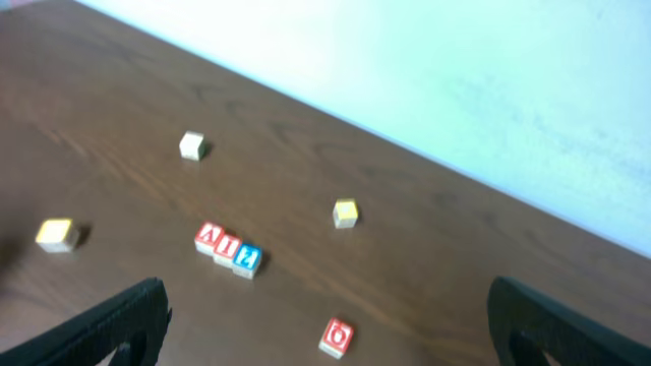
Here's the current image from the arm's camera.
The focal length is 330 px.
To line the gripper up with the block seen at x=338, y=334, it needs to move 1.7 cm to the right.
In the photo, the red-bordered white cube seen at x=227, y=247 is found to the left of the gripper.
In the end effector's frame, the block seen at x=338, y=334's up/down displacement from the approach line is 25.9 cm down.
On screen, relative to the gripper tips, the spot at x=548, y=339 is lower.
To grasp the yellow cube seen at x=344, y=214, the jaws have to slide right.
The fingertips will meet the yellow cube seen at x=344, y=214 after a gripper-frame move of 3.1 cm to the right, 18.4 cm down and 36.9 cm forward.
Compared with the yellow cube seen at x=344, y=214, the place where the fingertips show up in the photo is lower.
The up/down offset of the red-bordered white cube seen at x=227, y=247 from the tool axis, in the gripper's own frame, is 19.2 cm down.
